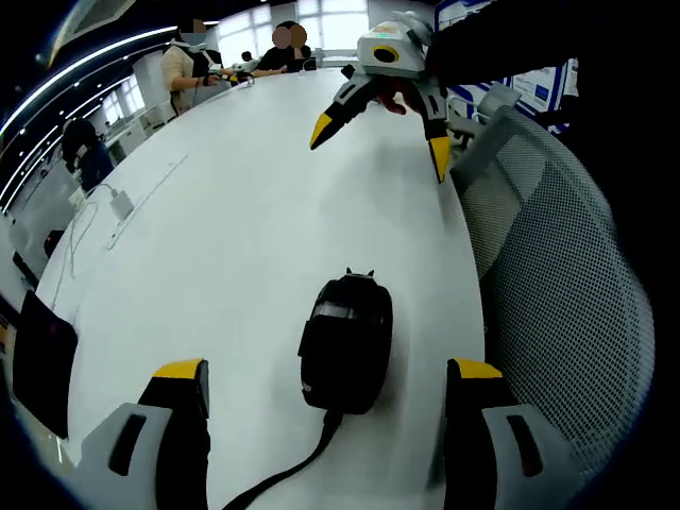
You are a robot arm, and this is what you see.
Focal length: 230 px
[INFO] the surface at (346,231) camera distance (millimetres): 252
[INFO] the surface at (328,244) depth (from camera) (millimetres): 241
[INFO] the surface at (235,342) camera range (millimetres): 181
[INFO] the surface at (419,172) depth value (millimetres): 320
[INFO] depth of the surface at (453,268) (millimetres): 216
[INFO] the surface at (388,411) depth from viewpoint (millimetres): 143
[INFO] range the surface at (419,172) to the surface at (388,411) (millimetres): 323
